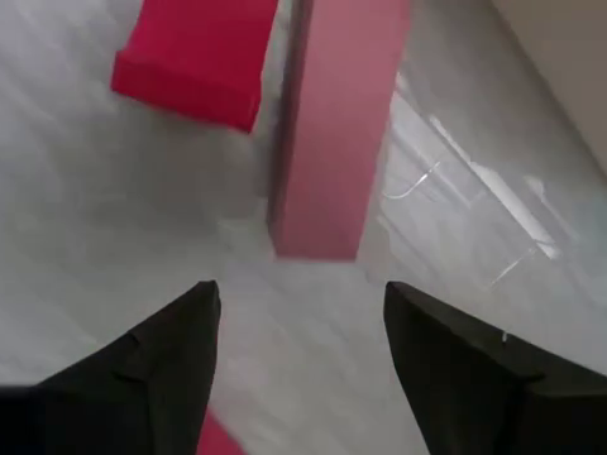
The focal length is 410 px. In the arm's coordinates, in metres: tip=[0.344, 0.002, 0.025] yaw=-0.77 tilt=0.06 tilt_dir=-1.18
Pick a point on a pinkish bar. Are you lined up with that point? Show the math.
Pinkish bar: at (338, 127)
Where the gripper would land: (294, 252)
Error right in the image ≈ 0.008 m
Error up in the image ≈ 0.042 m
Image right, in the arm's axes = (cos(yaw), sin(yaw)) = (cos(-0.77), sin(-0.77)) = (0.718, -0.696)
Image up, in the arm's axes = (-sin(yaw), cos(yaw)) = (0.696, 0.718)
Move = error right × image right + error up × image up = 0.008 × (0.718, -0.696) + 0.042 × (0.696, 0.718) = (0.035, 0.025) m
Goal = tip + move = (0.344, 0.002) + (0.035, 0.025) = (0.379, 0.027) m
Distance to move = √(0.035² + 0.025²) = 0.043 m
Lined up (within 0.02 m)? 0.043 ≥ 0.02, so no
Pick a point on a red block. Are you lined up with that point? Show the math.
Red block: at (194, 57)
Where the gripper would land: (294, 252)
Error right in the image ≈ -0.027 m
Error up in the image ≈ 0.059 m
Image right, in the arm's axes = (cos(yaw), sin(yaw)) = (cos(-0.77), sin(-0.77)) = (0.718, -0.696)
Image up, in the arm's axes = (-sin(yaw), cos(yaw)) = (0.696, 0.718)
Move = error right × image right + error up × image up = -0.027 × (0.718, -0.696) + 0.059 × (0.696, 0.718) = (0.022, 0.061) m
Goal = tip + move = (0.344, 0.002) + (0.022, 0.061) = (0.366, 0.063) m
Distance to move = √(0.022² + 0.061²) = 0.065 m
Lined up (within 0.02 m)? 0.065 ≥ 0.02, so no
